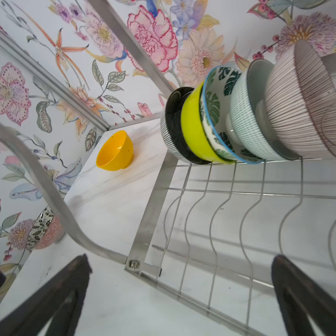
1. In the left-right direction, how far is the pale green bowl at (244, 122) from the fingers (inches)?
2.7 inches right
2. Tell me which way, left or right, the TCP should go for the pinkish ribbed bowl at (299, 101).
right
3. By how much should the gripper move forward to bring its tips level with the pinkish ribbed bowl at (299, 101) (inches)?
3.6 inches
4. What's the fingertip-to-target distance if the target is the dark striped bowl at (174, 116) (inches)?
7.6 inches
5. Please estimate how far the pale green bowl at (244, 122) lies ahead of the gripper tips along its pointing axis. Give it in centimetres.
12.2 centimetres
